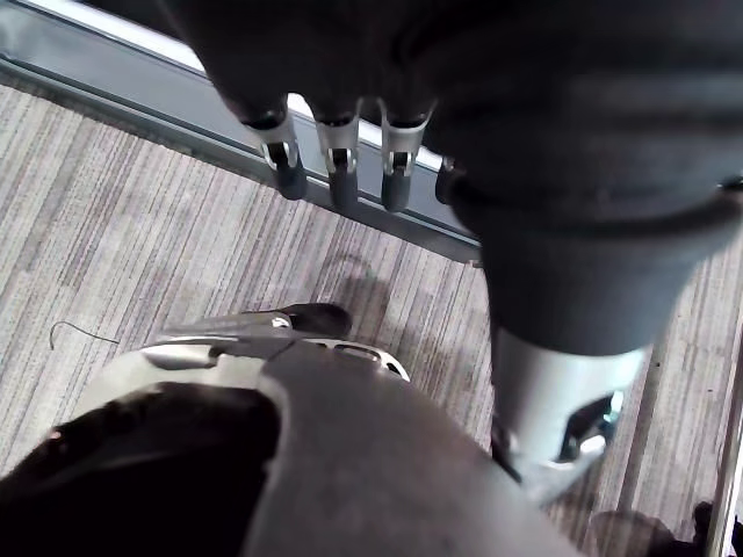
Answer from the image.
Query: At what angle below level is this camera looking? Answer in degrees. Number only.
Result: 80
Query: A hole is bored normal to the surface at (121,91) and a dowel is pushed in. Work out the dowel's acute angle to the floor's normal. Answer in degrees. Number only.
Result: 7
